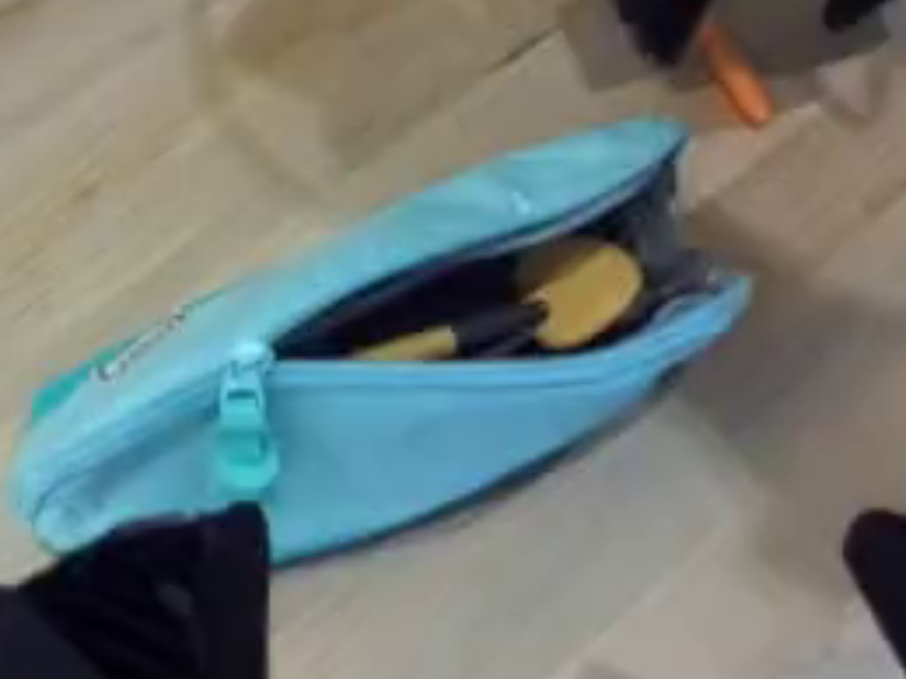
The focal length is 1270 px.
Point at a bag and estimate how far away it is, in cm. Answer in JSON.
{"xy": [386, 376], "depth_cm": 36.5}
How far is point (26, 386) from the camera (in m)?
0.444
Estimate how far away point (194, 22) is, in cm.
49.6
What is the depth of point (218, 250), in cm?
46.2
